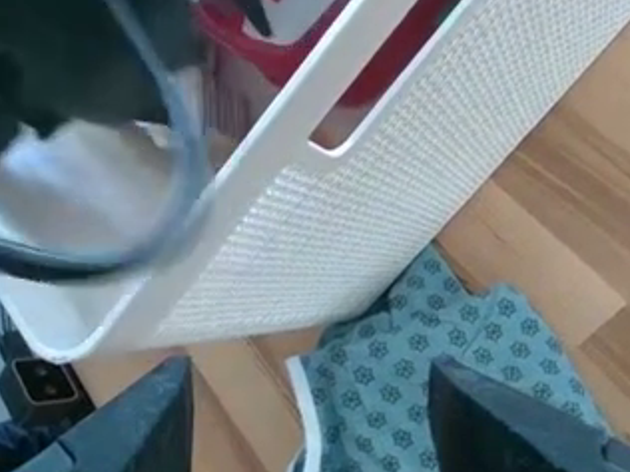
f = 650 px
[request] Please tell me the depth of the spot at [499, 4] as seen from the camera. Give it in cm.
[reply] Around 22.6 cm.
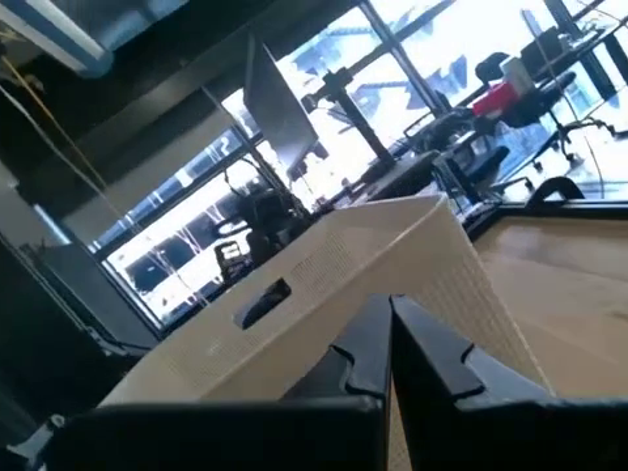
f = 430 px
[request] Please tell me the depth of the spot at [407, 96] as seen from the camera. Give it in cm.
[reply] Around 389.0 cm.
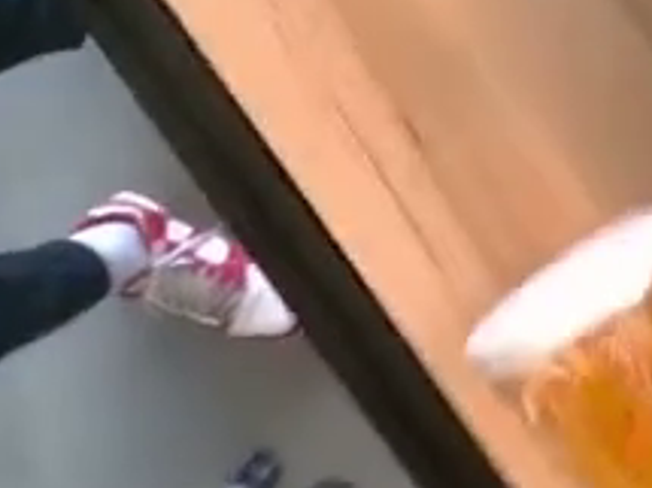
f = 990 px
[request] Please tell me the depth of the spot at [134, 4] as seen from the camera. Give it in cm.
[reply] Around 24.4 cm.
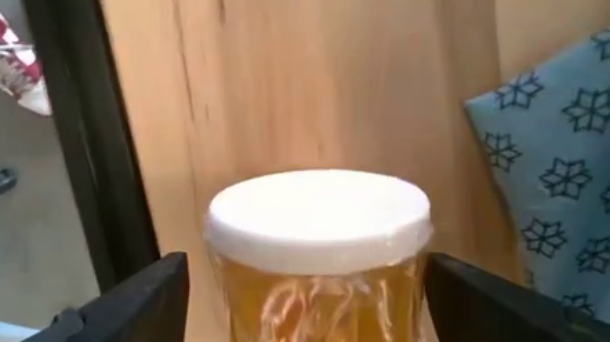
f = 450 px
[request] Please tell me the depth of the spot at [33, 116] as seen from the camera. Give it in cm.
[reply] Around 95.0 cm.
